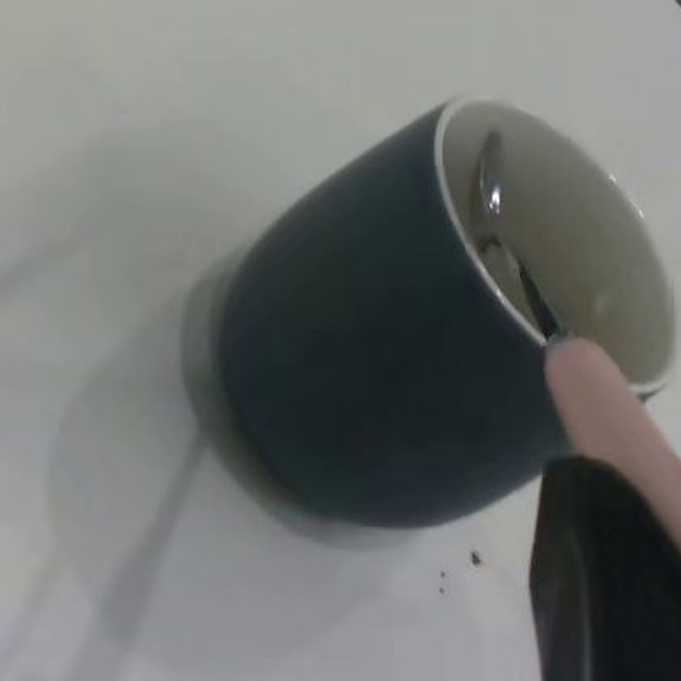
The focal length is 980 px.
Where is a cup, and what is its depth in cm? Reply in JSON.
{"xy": [379, 346], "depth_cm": 21.8}
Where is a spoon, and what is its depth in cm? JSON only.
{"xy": [487, 185], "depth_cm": 24.7}
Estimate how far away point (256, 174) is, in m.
0.319
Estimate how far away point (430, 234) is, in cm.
20.6
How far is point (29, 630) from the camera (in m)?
0.203
